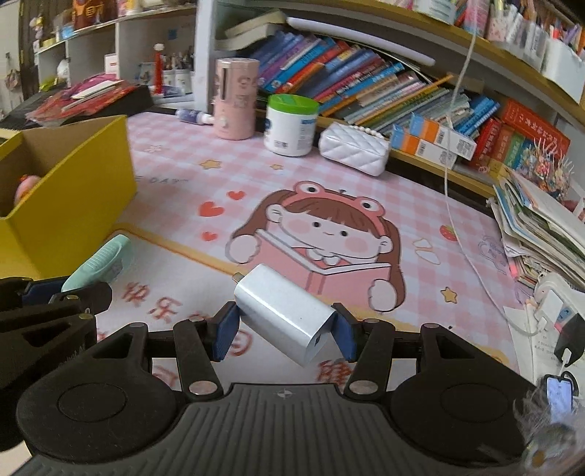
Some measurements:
closer one? the white charger at <283, 314> / the surface at <215, 278>
Use a full sentence. Comparing the white charger at <283, 314> and the surface at <215, 278>, the smaller distance from the camera belongs to the white charger at <283, 314>.
Check whether the distance from the camera to the surface at <377, 120> exceeds 0.2 m. True or false? true
Work out which of the surface at <399, 284> and the surface at <382, 193> is closer to the camera. Use a full sentence. For the surface at <399, 284> versus the surface at <382, 193>, closer to the camera is the surface at <399, 284>.
